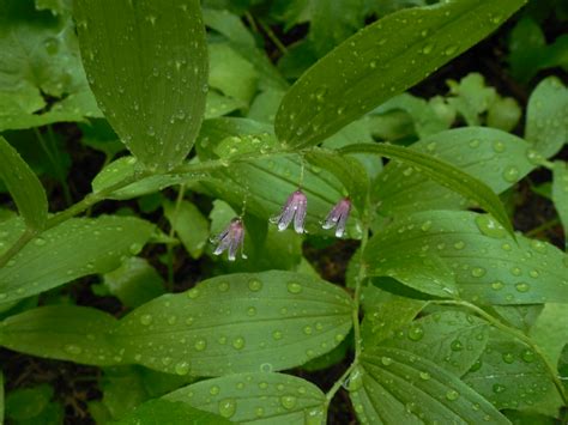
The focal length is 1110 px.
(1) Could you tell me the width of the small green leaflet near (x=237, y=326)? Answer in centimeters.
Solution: 2.6 centimeters
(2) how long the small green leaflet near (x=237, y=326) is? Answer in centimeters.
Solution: 6.3 centimeters
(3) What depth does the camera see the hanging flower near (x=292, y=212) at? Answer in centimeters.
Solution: 27.8 centimeters
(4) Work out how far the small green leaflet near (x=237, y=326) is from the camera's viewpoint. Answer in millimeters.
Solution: 295 millimeters
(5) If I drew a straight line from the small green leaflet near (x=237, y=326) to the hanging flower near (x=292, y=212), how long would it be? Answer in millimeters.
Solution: 37 millimeters
